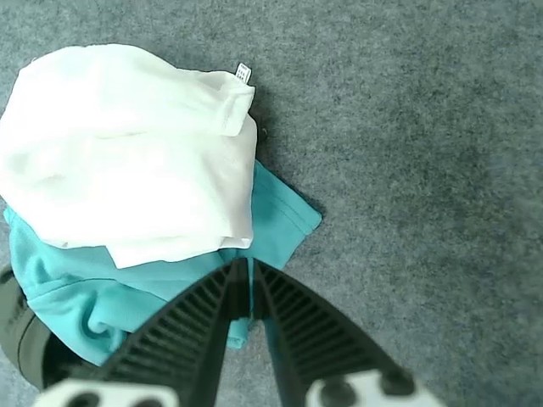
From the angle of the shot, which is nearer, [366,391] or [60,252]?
[366,391]

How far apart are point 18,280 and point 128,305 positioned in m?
0.066

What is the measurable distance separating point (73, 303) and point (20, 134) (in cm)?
10.0

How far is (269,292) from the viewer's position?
0.115m

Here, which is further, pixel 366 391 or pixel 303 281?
pixel 303 281

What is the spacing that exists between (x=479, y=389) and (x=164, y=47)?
32.2 centimetres

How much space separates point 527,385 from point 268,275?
254 mm

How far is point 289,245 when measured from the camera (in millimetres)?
261

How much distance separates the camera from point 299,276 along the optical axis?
10.61 inches

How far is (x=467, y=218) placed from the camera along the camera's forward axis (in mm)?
262

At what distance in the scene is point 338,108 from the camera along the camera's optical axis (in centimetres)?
26.1

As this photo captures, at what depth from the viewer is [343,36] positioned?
0.259 meters

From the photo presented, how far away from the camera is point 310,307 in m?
0.107

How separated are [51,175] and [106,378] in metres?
0.162

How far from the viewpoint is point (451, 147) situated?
0.259m

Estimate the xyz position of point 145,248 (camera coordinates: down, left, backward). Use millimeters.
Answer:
(25, 64, -206)

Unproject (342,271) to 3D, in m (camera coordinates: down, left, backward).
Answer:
(0.049, -0.053, -0.268)

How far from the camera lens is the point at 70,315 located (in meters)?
0.227

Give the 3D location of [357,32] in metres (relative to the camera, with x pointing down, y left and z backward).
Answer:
(-0.112, -0.061, -0.259)

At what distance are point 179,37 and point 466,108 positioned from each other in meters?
0.198

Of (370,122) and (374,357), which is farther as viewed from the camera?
(370,122)
